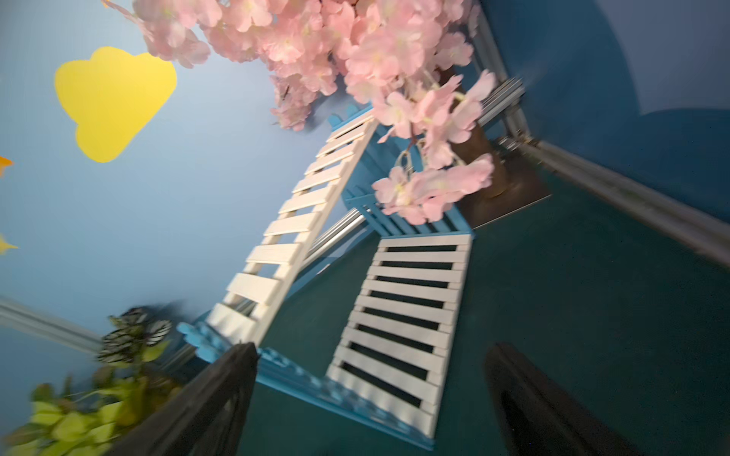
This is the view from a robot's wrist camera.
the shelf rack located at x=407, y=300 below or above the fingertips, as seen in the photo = above
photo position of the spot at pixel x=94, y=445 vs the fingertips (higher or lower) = lower
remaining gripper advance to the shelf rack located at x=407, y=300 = 28.5 cm
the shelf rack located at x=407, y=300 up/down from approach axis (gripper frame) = 24.3 cm down
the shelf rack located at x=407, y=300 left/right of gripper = right
